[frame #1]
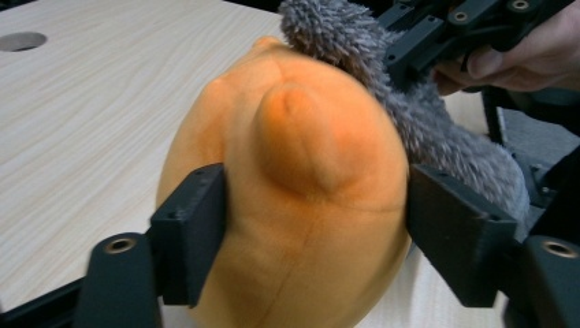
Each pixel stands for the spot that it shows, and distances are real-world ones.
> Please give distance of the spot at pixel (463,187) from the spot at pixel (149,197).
19.7 cm
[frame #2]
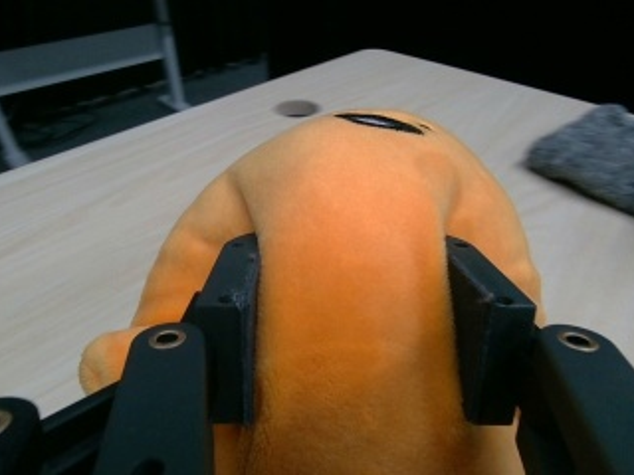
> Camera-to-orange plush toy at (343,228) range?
8.7 cm
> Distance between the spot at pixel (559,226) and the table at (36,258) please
37.4 cm
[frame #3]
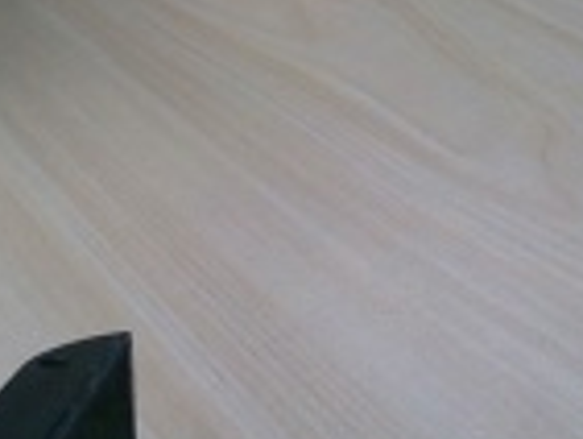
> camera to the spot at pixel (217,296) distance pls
20.4 cm
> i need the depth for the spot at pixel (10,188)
24.2 cm
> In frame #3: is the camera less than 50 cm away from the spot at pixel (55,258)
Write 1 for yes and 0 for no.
1
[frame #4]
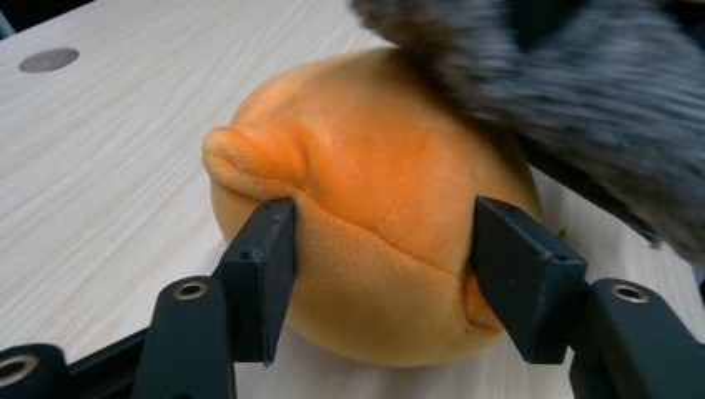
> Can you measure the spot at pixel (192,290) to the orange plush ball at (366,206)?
4.3 cm
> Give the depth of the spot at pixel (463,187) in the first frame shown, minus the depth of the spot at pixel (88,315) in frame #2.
-17.1 cm
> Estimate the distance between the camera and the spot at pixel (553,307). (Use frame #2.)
25.9 cm
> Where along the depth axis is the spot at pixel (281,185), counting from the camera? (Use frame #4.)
9.3 cm
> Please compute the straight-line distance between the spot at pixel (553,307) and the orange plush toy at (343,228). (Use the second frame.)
22.4 cm
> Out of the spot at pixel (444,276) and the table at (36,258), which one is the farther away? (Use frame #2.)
the table at (36,258)
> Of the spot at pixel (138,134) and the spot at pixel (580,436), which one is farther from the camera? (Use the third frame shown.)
the spot at pixel (138,134)
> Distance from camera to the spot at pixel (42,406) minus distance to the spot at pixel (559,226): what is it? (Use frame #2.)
-11.3 cm
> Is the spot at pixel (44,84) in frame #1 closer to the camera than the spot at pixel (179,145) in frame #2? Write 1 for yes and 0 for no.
1
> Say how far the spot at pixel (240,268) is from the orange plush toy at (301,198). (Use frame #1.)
2.8 cm
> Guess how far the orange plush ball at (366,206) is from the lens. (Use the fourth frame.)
8.9 cm
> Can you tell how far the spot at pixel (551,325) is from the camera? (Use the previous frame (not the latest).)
18.6 cm
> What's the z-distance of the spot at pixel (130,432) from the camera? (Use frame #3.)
9.8 cm
